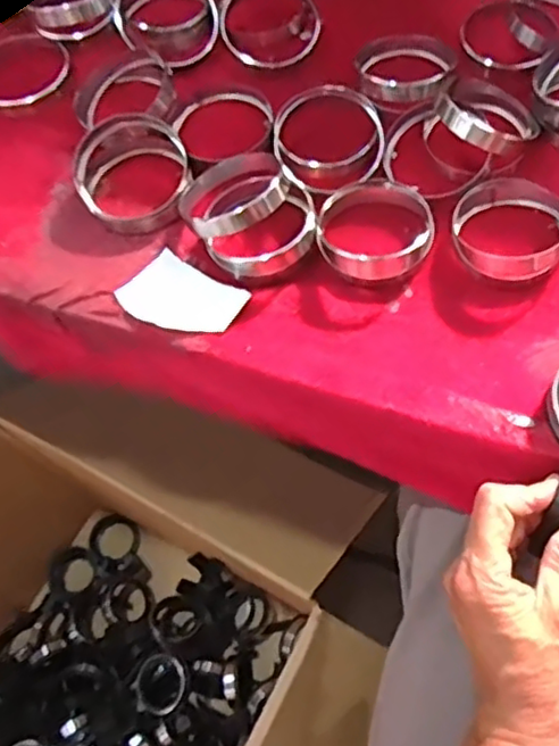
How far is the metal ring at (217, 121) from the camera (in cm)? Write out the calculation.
Opposite edges: (172, 126), (272, 126)
Physical span ~ 7.0 cm
Apparent span = 272 - 172 = 100 px
Focal length ~ 710 px
Depth = focal length * physical span / apparent span = 710 * 7.0 / 100 = 49.7 cm
